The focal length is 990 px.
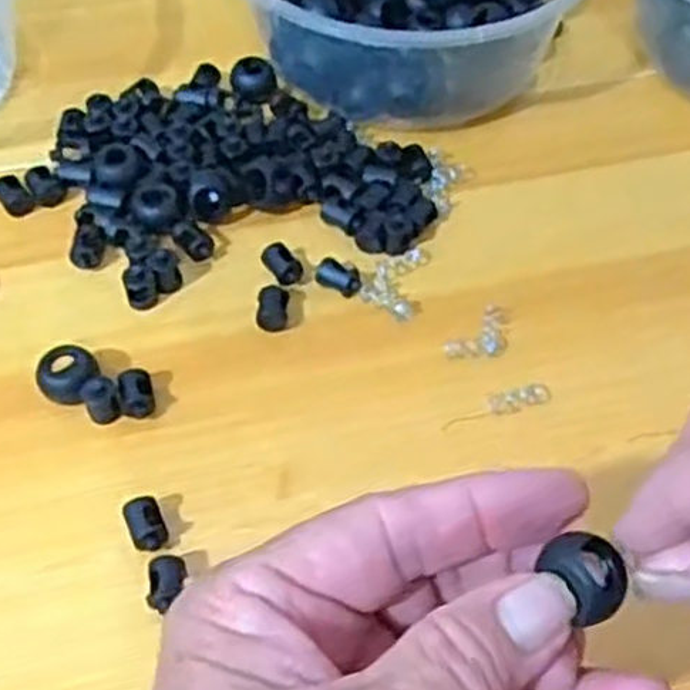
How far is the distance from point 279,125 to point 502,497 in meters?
0.210

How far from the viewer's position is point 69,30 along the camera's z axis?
0.410m

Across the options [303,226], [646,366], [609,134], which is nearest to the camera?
[646,366]

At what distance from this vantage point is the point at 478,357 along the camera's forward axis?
0.308 metres

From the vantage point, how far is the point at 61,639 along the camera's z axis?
0.825ft

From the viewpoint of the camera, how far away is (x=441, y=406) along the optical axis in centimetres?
29.9

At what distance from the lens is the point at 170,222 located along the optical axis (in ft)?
1.097

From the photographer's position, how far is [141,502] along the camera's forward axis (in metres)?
0.271

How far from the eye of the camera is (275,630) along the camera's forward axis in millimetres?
178

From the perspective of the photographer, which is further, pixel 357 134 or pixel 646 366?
pixel 357 134

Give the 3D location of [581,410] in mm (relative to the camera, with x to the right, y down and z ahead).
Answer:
(72, 20, 298)

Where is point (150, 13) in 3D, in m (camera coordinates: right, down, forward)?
(-0.079, -0.135, 0.417)

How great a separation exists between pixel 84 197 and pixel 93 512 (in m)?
0.121

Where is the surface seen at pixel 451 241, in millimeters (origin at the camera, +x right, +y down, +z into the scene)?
(37, -35, 339)

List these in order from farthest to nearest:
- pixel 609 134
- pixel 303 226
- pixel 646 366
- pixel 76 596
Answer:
pixel 609 134, pixel 303 226, pixel 646 366, pixel 76 596

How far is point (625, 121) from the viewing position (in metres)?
0.381

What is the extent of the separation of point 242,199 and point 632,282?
0.136 meters

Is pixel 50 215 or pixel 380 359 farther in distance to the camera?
pixel 50 215

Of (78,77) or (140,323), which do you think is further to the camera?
(78,77)

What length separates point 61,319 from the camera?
320 mm

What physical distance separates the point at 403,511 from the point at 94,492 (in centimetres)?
11.9

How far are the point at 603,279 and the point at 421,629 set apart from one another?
0.617 ft

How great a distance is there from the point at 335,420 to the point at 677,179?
0.540 feet
